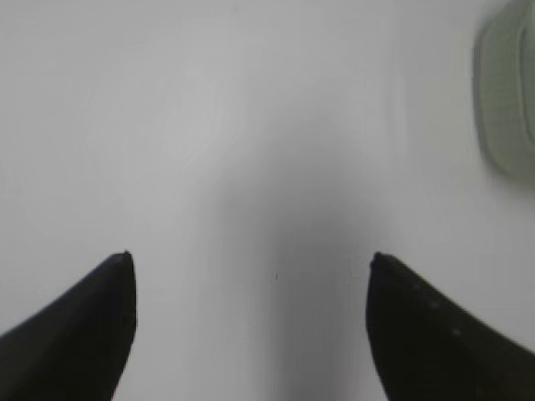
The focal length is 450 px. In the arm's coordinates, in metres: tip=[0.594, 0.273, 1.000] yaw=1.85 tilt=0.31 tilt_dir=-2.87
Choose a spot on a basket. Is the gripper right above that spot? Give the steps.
Basket: at (506, 98)
Spot straight below the gripper: (244, 190)
Error right in the picture ~ 0.184 m
Error up in the picture ~ 0.070 m
Picture right, in the arm's axes = (cos(yaw), sin(yaw)) = (cos(1.85), sin(1.85)) = (-0.276, 0.961)
Picture up, in the arm's axes = (-sin(yaw), cos(yaw)) = (-0.961, -0.276)
Move = error right * picture right + error up * picture up = 0.184 * (-0.276, 0.961) + 0.070 * (-0.961, -0.276) = (-0.118, 0.158) m
Target = tip + move = (0.594, 0.273) + (-0.118, 0.158) = (0.476, 0.431) m
Distance to move = sqrt((-0.118)**2 + 0.158**2) = 0.197 m
Lined up (within 0.02 m)? 0.197 >= 0.02, so no
